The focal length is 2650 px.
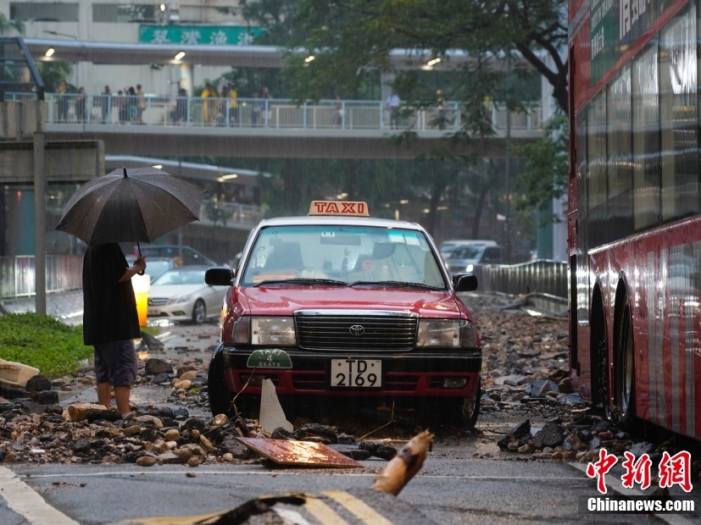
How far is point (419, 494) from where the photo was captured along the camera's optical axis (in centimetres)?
1306

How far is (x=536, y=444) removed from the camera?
17.5m

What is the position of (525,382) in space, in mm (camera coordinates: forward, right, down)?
(28120, 1861, 1272)

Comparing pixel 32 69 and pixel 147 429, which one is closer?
pixel 147 429

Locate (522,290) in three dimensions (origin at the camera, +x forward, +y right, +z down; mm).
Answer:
(74071, 4808, 793)

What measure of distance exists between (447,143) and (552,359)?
3505cm

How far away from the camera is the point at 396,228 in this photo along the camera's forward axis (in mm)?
22239

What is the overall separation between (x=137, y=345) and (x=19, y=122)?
338 inches

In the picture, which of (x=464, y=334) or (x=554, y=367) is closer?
(x=464, y=334)

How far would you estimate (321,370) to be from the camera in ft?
60.7

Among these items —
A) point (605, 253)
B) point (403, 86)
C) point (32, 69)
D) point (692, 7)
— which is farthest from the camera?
point (403, 86)

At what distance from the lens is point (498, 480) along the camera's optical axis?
1432 cm

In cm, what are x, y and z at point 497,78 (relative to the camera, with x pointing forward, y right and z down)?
(6384, 353, -444)

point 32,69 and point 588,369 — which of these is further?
point 32,69

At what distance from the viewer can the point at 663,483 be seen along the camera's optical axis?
43.7 ft

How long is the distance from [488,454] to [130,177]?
181 inches

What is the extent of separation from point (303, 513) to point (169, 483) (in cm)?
449

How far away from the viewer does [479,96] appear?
63810 millimetres

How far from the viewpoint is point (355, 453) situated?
1605 centimetres

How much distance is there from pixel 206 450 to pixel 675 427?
341 centimetres

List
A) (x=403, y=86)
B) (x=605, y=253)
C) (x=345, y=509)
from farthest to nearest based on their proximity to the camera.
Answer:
(x=403, y=86), (x=605, y=253), (x=345, y=509)

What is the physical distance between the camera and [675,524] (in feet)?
38.3

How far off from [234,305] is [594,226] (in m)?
3.16
